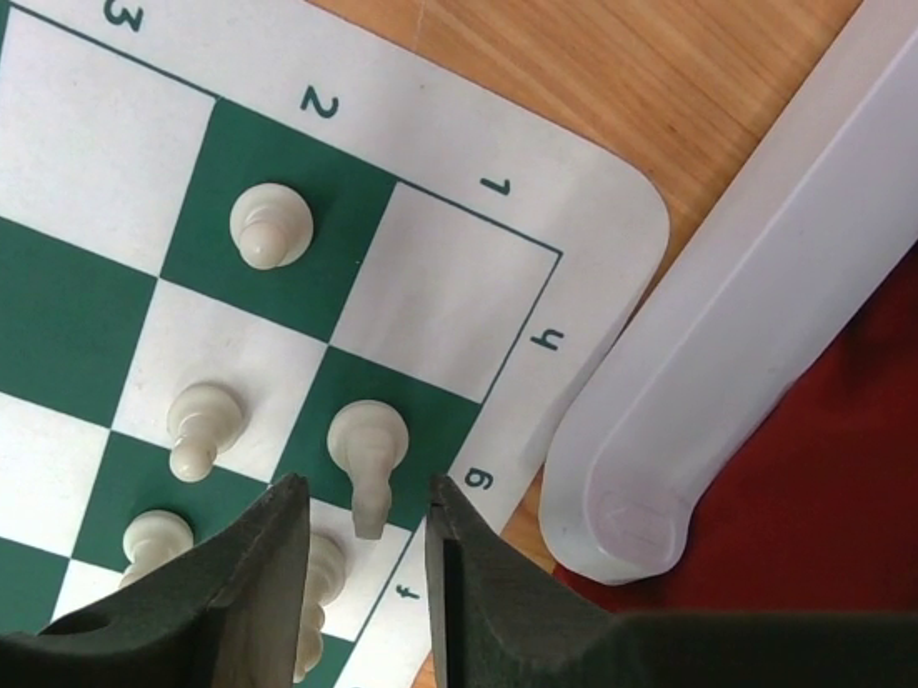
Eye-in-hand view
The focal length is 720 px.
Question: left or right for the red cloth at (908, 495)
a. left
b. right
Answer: b

